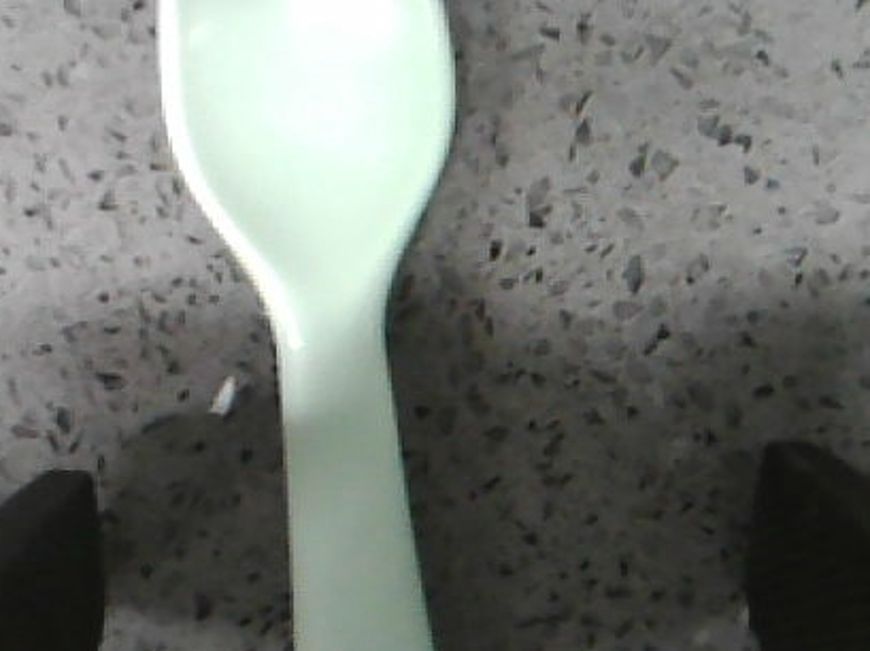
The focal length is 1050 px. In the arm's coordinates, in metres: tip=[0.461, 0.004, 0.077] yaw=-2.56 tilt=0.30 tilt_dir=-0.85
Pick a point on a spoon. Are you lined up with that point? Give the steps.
Spoon: at (305, 30)
Spot straight below the gripper: (423, 523)
Offset right in the picture ~ -0.014 m
Offset up in the picture ~ 0.055 m
Picture right, in the arm's axes = (cos(yaw), sin(yaw)) = (cos(-2.56), sin(-2.56)) = (-0.836, -0.549)
Picture up, in the arm's axes = (-sin(yaw), cos(yaw)) = (0.549, -0.836)
Move = offset right * picture right + offset up * picture up = -0.014 * (-0.836, -0.549) + 0.055 * (0.549, -0.836) = (0.042, -0.038) m
Goal = tip + move = (0.461, 0.004) + (0.042, -0.038) = (0.503, -0.034) m
Distance to move = sqrt(0.042**2 + (-0.038)**2) = 0.057 m
Lined up (within 0.02 m)? 0.057 >= 0.02, so no
